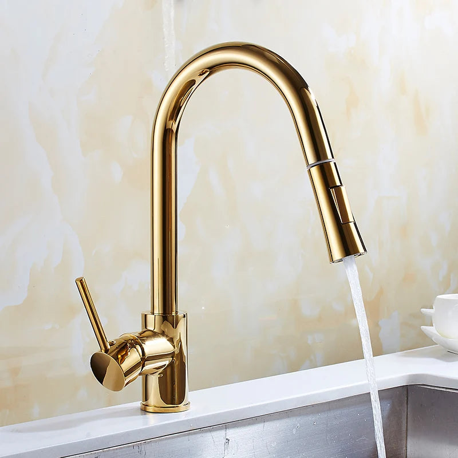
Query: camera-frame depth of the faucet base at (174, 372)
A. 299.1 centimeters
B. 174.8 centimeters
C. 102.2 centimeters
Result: C
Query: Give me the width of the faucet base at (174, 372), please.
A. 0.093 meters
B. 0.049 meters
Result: B
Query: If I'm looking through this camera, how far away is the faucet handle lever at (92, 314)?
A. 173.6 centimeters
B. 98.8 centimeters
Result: B
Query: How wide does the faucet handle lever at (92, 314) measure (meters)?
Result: 0.010 meters
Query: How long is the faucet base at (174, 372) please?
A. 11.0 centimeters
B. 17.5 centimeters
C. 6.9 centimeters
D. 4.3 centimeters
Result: A
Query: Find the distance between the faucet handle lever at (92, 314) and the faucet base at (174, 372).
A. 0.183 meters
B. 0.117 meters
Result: B
